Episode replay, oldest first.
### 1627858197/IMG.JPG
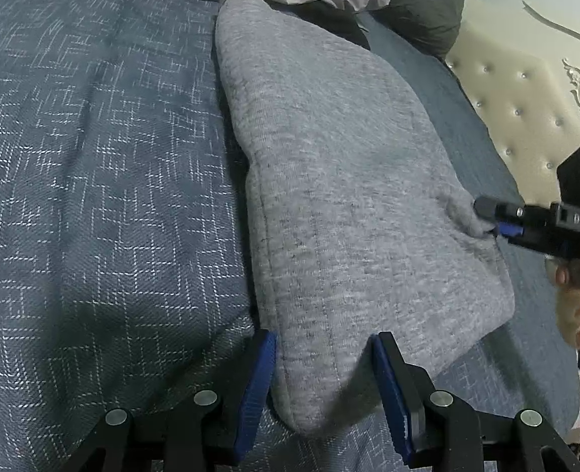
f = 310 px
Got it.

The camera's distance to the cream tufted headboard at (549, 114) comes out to 60.9 centimetres.
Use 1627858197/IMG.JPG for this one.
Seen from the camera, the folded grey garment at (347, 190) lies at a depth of 14.4 centimetres.
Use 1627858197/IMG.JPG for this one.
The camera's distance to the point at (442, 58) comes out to 80.3 centimetres.
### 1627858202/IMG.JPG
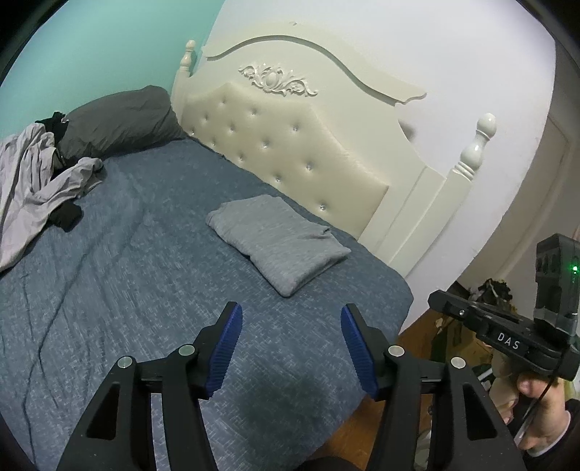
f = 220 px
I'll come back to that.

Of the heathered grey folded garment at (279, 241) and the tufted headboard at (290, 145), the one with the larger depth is the tufted headboard.
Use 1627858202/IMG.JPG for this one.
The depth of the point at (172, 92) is 91.8 centimetres.
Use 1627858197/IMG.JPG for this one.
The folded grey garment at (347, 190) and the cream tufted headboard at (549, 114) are 91.1 centimetres apart.
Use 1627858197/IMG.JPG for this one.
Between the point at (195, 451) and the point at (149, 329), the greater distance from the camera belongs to the point at (149, 329).
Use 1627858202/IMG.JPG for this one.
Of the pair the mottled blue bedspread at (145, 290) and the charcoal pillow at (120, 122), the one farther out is the charcoal pillow.
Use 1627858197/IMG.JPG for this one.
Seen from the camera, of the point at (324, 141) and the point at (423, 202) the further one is the point at (423, 202).
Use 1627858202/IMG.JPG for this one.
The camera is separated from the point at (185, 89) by 87.1 centimetres.
